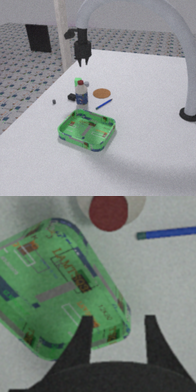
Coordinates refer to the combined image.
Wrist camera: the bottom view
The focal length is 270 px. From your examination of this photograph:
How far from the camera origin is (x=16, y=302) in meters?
0.45

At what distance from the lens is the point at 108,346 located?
1.660ft

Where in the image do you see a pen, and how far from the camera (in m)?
(180, 231), 0.336 m

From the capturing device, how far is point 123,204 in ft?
0.64

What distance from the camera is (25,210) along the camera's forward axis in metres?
0.35

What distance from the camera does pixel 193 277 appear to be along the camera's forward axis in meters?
0.39

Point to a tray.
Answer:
(48,288)
